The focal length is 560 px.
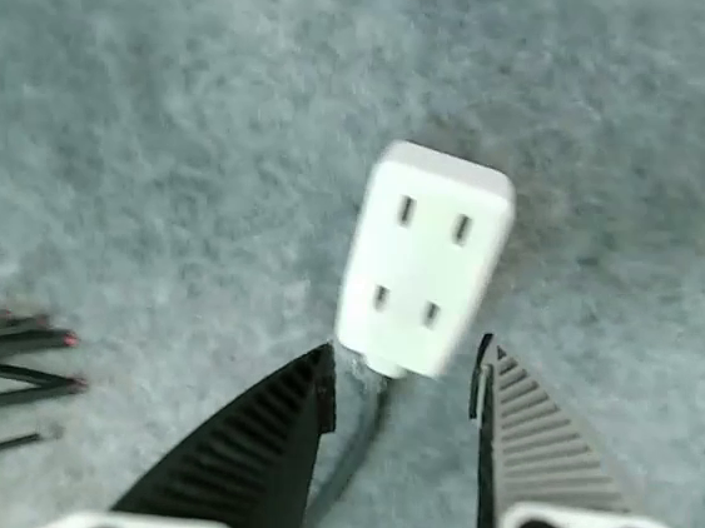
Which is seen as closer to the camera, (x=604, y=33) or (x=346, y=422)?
(x=604, y=33)

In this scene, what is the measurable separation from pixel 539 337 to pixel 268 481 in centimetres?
8.3

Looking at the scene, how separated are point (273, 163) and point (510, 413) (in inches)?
3.18

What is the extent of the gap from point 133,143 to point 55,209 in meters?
0.032

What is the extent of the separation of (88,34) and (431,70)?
0.267ft

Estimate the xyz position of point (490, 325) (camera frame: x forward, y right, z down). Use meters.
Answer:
(0.145, 0.036, 0.016)

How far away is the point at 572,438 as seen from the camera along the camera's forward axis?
3.60 inches

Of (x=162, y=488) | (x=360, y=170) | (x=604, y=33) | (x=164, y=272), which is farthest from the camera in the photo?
(x=164, y=272)

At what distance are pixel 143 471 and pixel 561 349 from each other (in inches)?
5.48

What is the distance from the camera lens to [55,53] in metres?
0.140

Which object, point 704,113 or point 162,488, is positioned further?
point 704,113

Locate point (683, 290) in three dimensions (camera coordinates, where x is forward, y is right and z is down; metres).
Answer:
(0.132, 0.078, 0.006)

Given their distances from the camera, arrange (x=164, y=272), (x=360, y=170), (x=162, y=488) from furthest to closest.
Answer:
(x=164, y=272) → (x=360, y=170) → (x=162, y=488)

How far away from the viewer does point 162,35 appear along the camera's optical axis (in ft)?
0.439

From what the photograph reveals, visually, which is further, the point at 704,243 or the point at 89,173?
the point at 89,173

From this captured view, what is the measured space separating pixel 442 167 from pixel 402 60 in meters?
0.030

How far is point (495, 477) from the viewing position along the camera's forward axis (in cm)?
8.4

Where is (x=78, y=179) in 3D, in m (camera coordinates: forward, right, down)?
(0.152, -0.072, -0.022)

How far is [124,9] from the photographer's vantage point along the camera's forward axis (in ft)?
0.437

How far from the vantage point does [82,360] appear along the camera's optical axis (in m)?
0.175

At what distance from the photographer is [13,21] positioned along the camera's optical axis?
0.457ft

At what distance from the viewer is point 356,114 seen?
13.2 cm

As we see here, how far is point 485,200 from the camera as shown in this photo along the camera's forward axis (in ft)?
0.345
